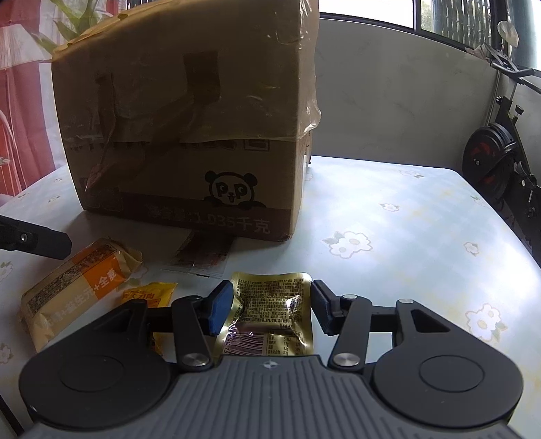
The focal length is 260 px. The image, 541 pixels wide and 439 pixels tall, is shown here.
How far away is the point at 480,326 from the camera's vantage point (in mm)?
140

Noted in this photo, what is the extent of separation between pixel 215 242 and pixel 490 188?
156.3 cm

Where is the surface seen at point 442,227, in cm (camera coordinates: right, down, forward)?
(20.4, 0.9, 25.6)

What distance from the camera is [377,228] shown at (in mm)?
257

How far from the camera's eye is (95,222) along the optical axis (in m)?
0.274

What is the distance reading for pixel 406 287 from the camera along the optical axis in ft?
0.611

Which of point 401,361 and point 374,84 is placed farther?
point 374,84

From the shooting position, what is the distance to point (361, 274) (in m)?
0.202

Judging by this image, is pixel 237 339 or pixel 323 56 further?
pixel 323 56

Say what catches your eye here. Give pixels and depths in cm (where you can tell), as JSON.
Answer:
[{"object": "table", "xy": [393, 243], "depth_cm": 23.5}, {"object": "small yellow packet", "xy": [150, 295]}, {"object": "exercise bike", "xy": [503, 161]}, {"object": "dark brown sachet", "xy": [200, 254], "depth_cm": 22.6}, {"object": "gold foil snack packet", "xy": [272, 314], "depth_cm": 13.2}]

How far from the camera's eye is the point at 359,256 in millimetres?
221

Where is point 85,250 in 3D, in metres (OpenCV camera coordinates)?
(-0.163, 0.027, 0.183)

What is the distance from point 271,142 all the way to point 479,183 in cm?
159.2

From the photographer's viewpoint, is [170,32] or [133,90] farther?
[133,90]

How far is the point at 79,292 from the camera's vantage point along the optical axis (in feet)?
0.507

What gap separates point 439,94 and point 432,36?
41.7 centimetres

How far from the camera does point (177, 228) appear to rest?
26.1 cm

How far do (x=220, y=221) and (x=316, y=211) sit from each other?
10.9 centimetres
